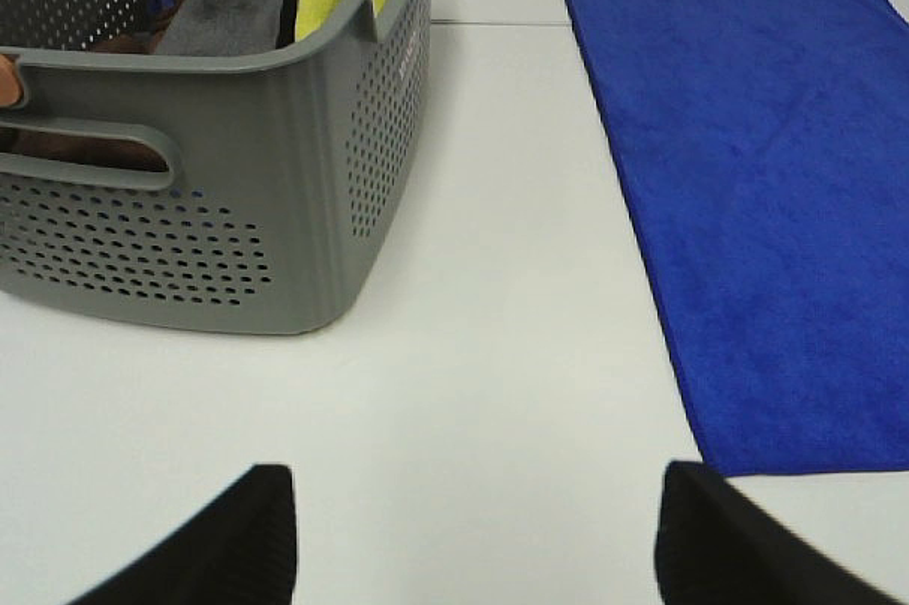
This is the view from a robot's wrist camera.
Straight-line range from the fingertips to the grey cloth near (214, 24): 43 centimeters.
